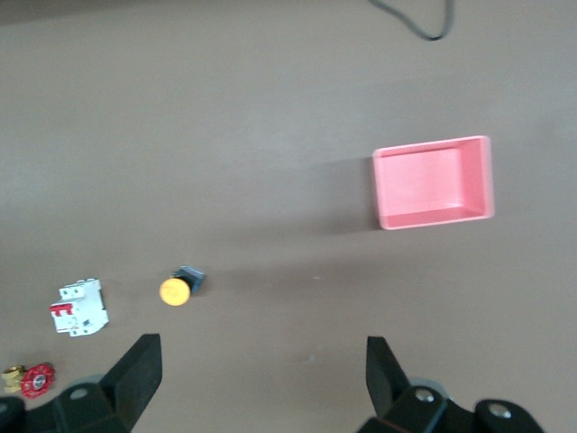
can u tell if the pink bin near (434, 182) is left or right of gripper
Right, that's it.

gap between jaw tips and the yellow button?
It measures 0.344 m.

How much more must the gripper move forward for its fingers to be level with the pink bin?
0.368 m from the fingertips.

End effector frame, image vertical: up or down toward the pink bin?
Direction: up.

